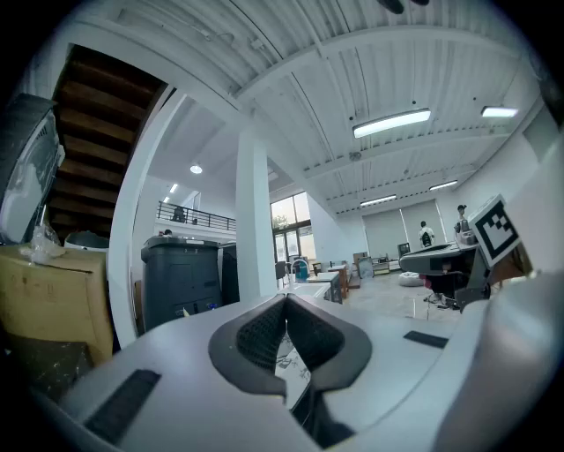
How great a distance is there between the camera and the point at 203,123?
2.928 metres

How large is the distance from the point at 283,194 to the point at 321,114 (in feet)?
19.790

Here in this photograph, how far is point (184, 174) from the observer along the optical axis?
483.5 centimetres

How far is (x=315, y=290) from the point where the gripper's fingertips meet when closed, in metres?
1.545

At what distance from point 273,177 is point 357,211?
4.525 m

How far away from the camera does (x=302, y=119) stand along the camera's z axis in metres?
1.525

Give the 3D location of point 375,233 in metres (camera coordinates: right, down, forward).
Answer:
(3.914, 0.251, 4.944)

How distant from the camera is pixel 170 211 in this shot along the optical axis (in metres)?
4.978

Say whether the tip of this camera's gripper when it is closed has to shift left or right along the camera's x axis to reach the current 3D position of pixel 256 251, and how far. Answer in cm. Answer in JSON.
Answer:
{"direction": "left", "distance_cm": 19.8}

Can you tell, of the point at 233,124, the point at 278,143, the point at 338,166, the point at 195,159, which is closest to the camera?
the point at 233,124

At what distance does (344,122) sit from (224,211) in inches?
275.20

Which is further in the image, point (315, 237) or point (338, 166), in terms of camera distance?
point (315, 237)

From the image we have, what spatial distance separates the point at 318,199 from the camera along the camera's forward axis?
11.671 feet

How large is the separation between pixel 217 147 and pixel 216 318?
5340 millimetres

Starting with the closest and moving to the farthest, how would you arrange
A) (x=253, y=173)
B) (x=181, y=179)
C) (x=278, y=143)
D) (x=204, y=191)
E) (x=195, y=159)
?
(x=253, y=173) → (x=278, y=143) → (x=195, y=159) → (x=181, y=179) → (x=204, y=191)

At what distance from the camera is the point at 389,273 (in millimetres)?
4142

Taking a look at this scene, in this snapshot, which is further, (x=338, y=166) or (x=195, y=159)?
(x=195, y=159)

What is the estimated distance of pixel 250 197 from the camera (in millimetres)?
1085

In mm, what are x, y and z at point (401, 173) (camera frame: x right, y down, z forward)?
(3175, -1449, 2724)

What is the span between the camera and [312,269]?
19.324 feet

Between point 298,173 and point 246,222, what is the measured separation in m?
1.790

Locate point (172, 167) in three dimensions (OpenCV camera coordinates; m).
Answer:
(-4.481, -2.447, 4.219)

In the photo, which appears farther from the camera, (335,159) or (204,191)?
(204,191)

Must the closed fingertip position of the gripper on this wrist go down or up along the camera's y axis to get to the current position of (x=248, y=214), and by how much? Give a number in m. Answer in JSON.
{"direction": "up", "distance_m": 0.155}

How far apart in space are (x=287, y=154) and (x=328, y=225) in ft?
14.666

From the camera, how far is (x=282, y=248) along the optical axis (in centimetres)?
692.0

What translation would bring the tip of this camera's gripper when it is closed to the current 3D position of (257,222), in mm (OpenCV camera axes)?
(-204, -89, 921)
